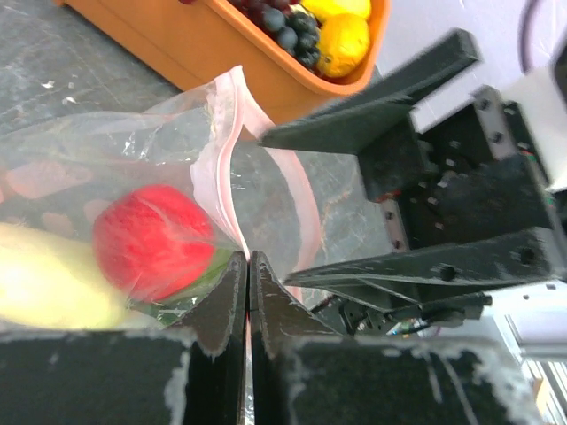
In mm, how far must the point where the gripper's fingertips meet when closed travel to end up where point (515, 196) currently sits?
132

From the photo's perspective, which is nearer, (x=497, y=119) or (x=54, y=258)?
(x=497, y=119)

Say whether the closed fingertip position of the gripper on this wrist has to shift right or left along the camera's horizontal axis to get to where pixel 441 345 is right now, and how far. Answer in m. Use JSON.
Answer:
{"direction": "right", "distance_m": 0.027}

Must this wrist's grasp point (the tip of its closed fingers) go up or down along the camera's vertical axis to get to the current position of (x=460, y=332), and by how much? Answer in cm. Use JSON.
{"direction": "down", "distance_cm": 18.5}

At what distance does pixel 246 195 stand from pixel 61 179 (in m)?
0.233

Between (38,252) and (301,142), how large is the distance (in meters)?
0.215

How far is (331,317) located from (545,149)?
37.1cm

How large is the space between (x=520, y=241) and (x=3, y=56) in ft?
1.500

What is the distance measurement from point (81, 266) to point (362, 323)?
377 mm

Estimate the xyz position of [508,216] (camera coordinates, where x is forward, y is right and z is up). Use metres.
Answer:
(0.191, 0.108, -0.002)

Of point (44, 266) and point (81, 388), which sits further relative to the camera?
point (44, 266)

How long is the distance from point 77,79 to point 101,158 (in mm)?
160

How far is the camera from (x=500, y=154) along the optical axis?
0.203 meters

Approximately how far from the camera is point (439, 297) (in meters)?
0.217

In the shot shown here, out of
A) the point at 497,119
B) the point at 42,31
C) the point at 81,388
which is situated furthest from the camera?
the point at 42,31

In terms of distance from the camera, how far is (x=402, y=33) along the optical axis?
0.751 metres

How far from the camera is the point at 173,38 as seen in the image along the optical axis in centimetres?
38.0

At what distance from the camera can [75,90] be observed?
0.393 m

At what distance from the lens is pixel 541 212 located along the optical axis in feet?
0.590

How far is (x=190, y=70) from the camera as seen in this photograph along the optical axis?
1.358 ft

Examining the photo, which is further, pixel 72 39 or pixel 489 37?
pixel 489 37

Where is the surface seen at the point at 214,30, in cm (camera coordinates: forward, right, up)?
(35.1, -6.4, 16.9)

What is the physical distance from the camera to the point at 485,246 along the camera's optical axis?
181 millimetres

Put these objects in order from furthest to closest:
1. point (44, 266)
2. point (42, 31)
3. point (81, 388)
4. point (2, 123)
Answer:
point (42, 31)
point (2, 123)
point (44, 266)
point (81, 388)

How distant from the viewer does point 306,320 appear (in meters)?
0.084

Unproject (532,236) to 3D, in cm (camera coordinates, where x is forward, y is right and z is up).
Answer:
(17.1, 10.6, -1.0)

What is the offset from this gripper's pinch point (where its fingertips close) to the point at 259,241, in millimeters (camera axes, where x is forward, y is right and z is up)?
(333, -18, -17)
